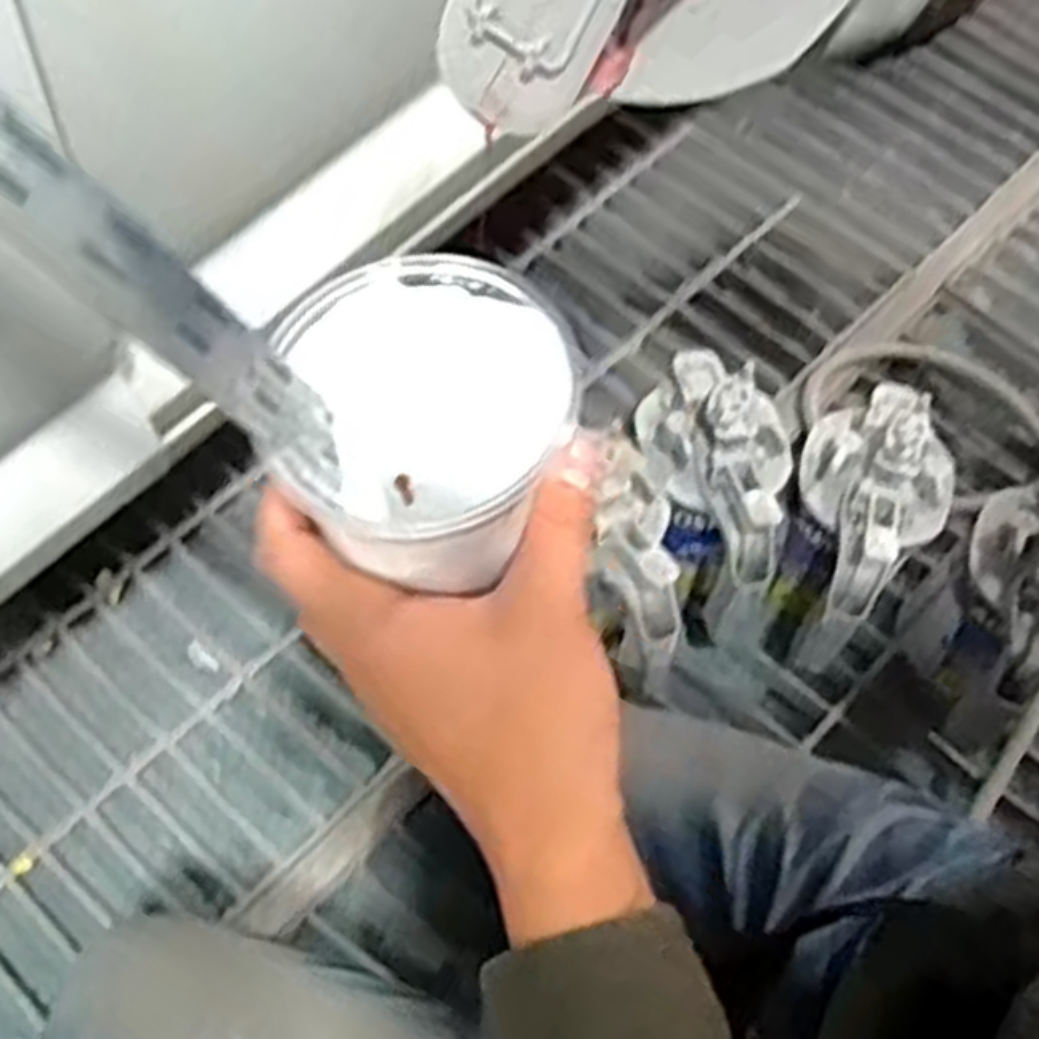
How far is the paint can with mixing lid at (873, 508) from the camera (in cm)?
88.1
